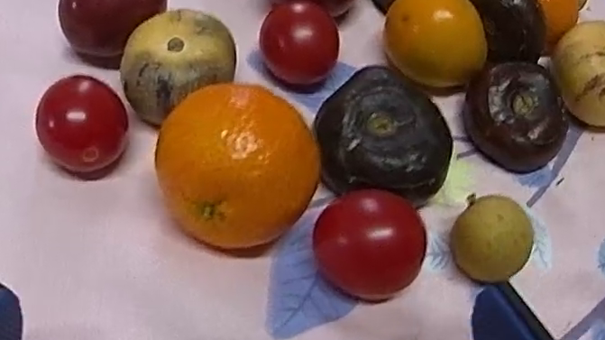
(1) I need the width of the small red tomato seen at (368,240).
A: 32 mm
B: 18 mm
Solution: A: 32 mm
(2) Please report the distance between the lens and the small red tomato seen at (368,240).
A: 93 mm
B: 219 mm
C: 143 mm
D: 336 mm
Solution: C: 143 mm
